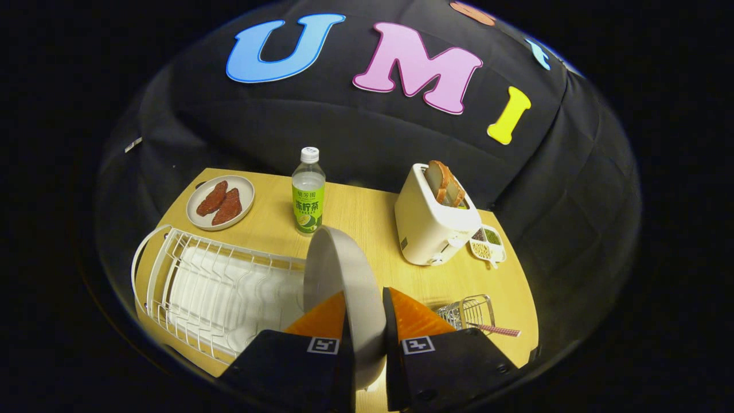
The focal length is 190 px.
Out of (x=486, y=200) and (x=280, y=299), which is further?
(x=486, y=200)

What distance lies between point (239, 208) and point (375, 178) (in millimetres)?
428

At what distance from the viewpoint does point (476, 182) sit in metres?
0.697

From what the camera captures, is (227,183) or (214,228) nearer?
(214,228)

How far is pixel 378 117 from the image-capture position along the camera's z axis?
18.00 inches

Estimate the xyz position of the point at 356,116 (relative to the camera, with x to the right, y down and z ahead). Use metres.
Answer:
(-0.042, -0.304, 0.446)

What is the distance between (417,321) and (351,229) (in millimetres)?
357

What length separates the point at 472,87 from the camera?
15.03 inches

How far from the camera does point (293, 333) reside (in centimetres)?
7.2

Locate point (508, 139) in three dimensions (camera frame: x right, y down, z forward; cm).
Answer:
(53.7, -33.5, 53.9)

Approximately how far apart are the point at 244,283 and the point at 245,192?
10.55 inches

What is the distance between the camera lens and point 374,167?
0.585 m

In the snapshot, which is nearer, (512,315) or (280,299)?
(280,299)

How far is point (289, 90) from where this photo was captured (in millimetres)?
350

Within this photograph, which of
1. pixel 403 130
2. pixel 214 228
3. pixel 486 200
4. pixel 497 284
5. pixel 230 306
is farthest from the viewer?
pixel 486 200

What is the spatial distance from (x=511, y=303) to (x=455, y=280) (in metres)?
0.219

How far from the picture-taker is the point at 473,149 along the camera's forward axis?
57.1 cm

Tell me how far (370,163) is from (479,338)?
22.62 inches

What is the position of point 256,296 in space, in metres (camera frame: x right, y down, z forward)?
(-0.200, 0.165, 0.250)

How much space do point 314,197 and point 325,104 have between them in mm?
313

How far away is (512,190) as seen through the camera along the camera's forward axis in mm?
787

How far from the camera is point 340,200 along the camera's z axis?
1.638 ft

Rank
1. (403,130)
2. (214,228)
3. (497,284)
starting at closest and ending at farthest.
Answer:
(214,228) → (497,284) → (403,130)
